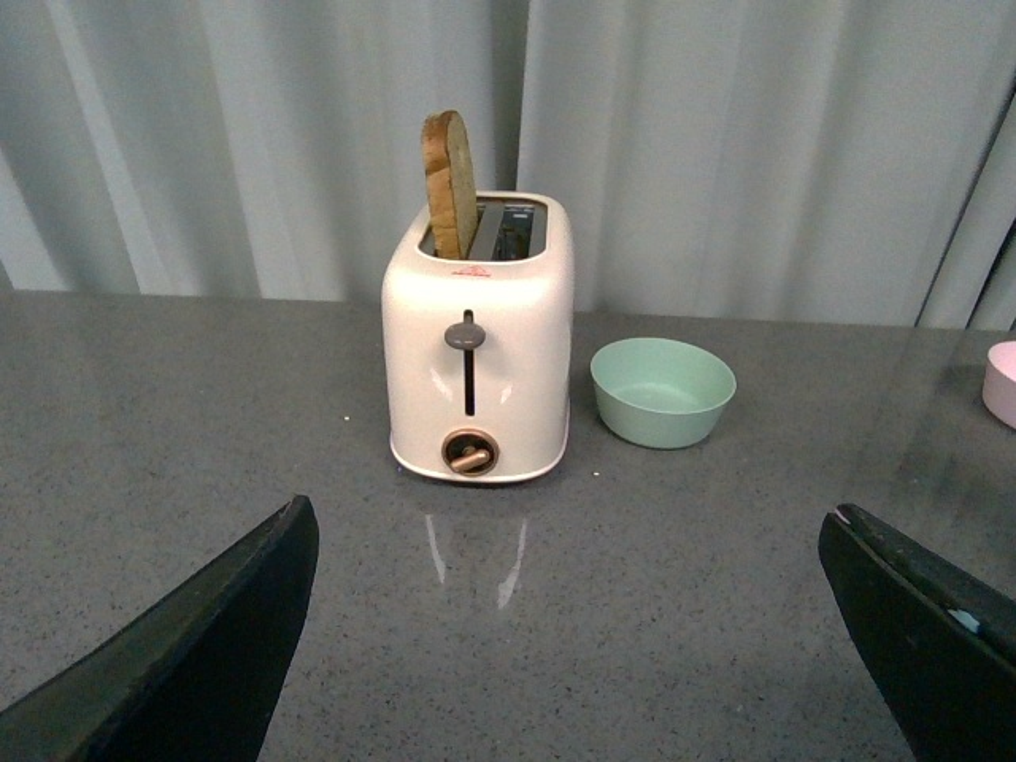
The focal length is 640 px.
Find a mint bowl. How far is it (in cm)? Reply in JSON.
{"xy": [664, 389], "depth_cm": 58.3}
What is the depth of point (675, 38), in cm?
56.7
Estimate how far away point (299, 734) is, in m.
0.312
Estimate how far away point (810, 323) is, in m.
0.735
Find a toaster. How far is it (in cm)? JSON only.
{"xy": [478, 326], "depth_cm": 37.8}
